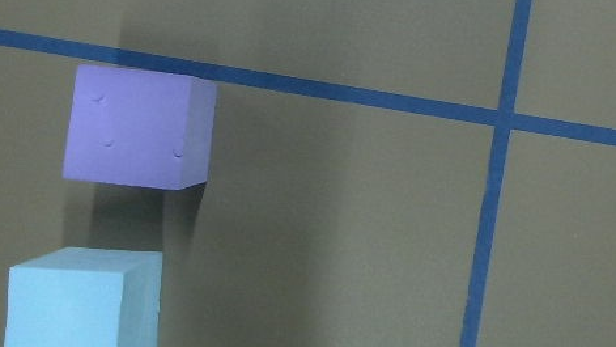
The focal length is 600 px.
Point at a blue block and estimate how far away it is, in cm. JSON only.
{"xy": [81, 331], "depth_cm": 30.4}
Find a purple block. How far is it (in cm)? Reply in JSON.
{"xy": [139, 123], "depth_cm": 31.5}
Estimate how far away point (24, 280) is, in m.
0.30
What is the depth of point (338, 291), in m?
0.37
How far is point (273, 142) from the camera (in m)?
0.37
